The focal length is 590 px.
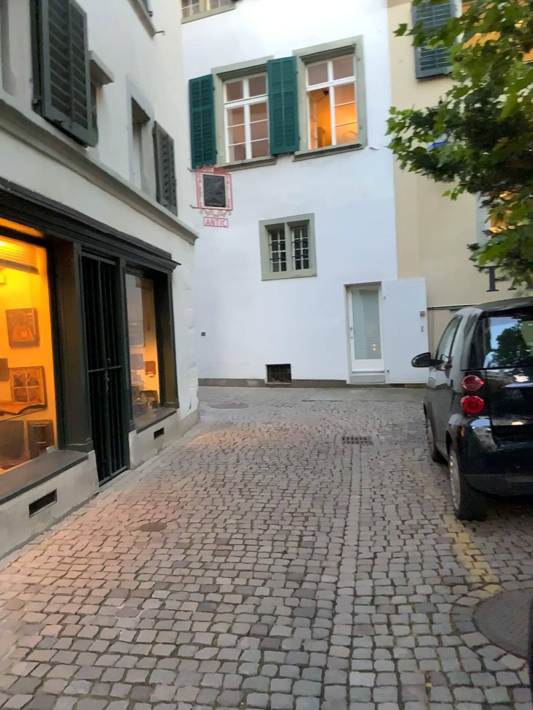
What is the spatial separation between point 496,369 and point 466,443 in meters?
0.53

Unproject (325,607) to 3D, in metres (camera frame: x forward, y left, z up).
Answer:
(2.96, -0.30, -1.30)

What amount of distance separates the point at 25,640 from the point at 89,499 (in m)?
2.21

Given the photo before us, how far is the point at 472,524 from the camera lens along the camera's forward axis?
4.04 m

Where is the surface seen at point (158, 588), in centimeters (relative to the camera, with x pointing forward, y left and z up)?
(320, 58, -130)

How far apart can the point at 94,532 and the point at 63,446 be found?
3.60ft

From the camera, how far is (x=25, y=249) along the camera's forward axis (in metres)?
4.50

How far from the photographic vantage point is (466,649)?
2.51 m

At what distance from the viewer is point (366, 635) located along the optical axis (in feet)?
8.82

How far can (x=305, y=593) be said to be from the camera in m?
3.12

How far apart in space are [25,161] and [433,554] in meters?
3.79

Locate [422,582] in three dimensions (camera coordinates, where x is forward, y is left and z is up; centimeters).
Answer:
(319, -84, -126)

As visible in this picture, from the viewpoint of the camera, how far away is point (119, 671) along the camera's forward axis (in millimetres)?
2439

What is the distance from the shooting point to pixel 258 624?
2812mm

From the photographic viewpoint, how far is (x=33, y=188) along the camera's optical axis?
4.13 metres

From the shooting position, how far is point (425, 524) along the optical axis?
13.4 ft
